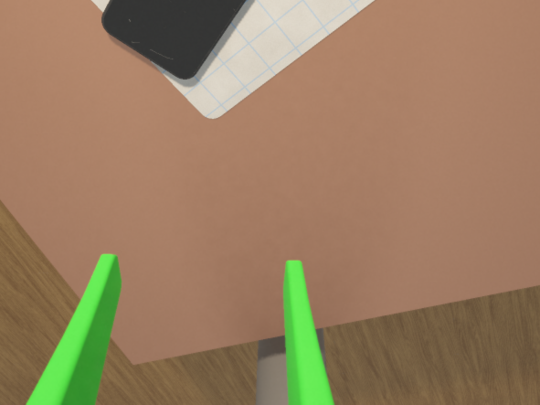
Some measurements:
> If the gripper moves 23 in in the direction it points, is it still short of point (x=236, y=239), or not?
no
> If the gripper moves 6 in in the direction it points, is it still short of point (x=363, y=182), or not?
yes
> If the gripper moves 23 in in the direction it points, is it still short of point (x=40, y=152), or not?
no
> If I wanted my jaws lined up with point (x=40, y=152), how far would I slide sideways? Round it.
Roughly 6 in left for point (x=40, y=152).
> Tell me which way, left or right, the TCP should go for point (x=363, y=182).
It's right for point (x=363, y=182).
